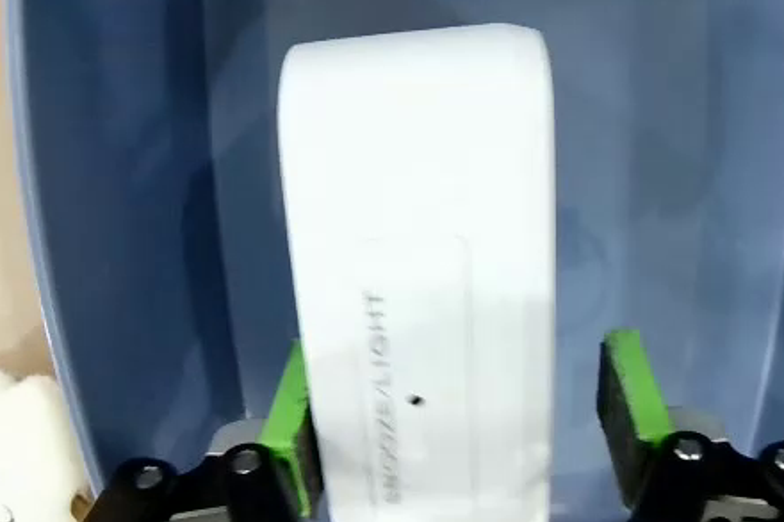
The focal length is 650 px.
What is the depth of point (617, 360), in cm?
12.9
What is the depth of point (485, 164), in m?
0.107
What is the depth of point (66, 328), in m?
0.102
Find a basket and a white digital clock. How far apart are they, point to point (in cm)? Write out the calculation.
Basket: at (104, 106), depth ≈ 11.7 cm
White digital clock: at (417, 285), depth ≈ 11.0 cm
Difference across the image ≈ 7.2 cm
Depth difference = 11.7 − 11.0 = 0.7 cm
Straight-line distance = √(difference across the image² + depth difference²) = √(7.2² + 0.7²) = 7.2 cm
